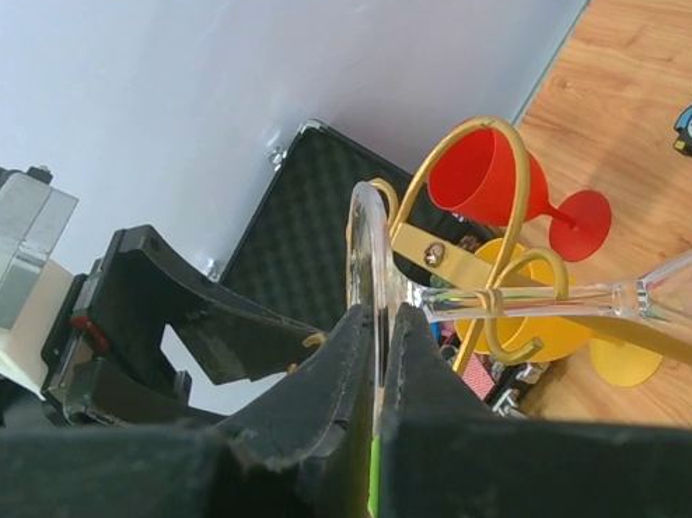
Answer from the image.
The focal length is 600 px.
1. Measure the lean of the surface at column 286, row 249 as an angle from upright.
21 deg
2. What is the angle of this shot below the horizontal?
28 deg
